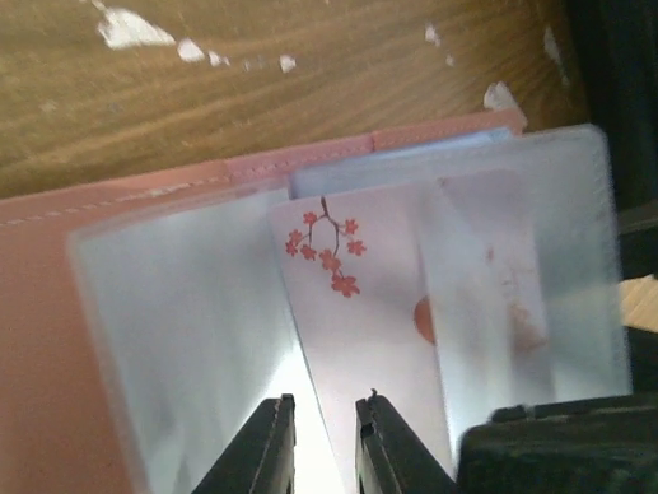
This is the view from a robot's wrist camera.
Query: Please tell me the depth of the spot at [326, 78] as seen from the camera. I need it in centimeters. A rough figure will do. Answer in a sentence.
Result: From the lens, the spot at [326, 78] is about 12 cm away.
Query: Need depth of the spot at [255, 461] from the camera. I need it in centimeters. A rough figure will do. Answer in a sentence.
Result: The depth of the spot at [255, 461] is 7 cm.
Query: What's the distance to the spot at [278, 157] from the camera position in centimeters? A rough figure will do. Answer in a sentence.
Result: The depth of the spot at [278, 157] is 12 cm.
